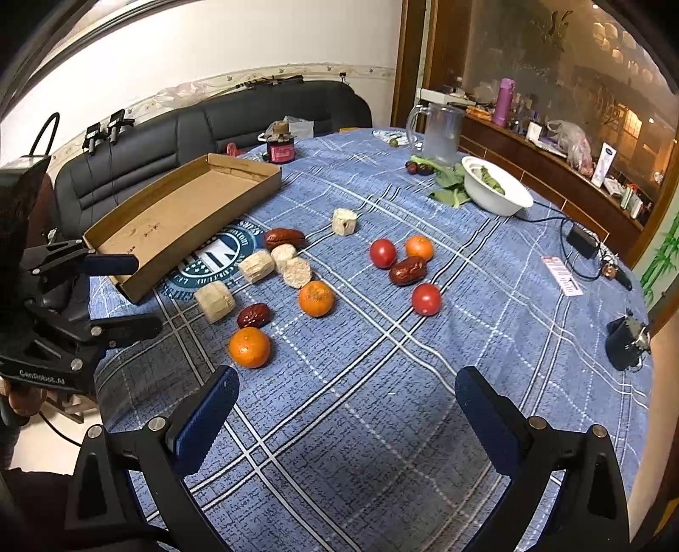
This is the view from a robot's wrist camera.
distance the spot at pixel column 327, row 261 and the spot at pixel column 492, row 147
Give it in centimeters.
Roughly 97.7 cm.
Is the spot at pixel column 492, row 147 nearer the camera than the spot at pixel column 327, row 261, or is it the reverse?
The spot at pixel column 327, row 261.
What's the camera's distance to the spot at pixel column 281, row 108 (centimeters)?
Roughly 105.5 cm.
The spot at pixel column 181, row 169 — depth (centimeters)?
Roughly 38.7 cm.
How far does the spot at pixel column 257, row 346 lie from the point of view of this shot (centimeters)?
Roughly 19.2 cm.
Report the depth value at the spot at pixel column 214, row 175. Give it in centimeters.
Roughly 43.3 cm.
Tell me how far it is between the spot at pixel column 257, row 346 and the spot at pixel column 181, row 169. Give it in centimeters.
Roughly 41.9 cm.
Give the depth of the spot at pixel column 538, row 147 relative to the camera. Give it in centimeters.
Roughly 63.4 cm.
